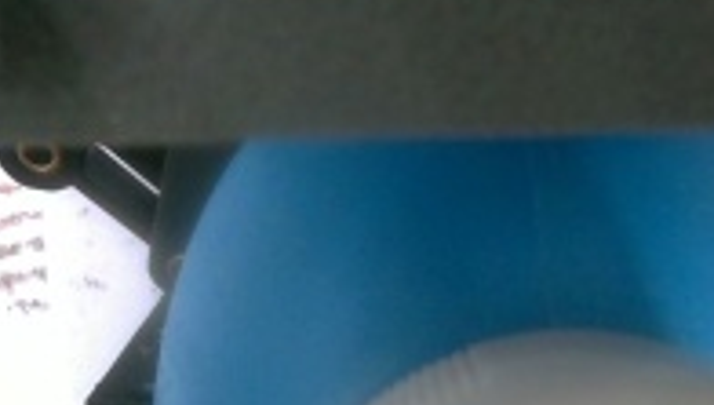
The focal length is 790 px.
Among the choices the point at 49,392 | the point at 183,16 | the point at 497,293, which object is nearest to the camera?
the point at 183,16

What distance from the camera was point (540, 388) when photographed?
0.201 ft

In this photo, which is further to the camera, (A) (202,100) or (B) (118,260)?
(B) (118,260)

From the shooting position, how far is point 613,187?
7.8cm

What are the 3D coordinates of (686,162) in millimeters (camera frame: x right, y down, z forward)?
(34, -4, 81)

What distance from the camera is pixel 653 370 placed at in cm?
6.3

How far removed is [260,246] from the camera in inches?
3.20

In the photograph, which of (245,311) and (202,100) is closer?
(202,100)

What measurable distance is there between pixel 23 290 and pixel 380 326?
0.266 meters

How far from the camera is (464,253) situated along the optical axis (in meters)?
0.075

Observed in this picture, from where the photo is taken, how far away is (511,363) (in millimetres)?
66

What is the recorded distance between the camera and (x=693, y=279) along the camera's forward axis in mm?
77

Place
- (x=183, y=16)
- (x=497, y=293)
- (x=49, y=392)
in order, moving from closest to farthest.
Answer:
1. (x=183, y=16)
2. (x=497, y=293)
3. (x=49, y=392)

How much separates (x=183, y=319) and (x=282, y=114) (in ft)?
0.131

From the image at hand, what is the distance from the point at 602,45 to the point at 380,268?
1.26 inches

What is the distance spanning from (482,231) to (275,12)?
0.034 m

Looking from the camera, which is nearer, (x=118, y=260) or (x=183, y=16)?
(x=183, y=16)

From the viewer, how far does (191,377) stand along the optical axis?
8.2 cm

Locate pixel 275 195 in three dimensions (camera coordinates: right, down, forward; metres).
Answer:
(-0.008, -0.001, 0.082)

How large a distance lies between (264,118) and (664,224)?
0.045 metres

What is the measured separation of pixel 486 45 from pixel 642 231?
0.114 feet

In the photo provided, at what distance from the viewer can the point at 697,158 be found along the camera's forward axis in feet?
0.269

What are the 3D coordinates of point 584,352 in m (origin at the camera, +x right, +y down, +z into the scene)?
(0.019, 0.013, 0.066)
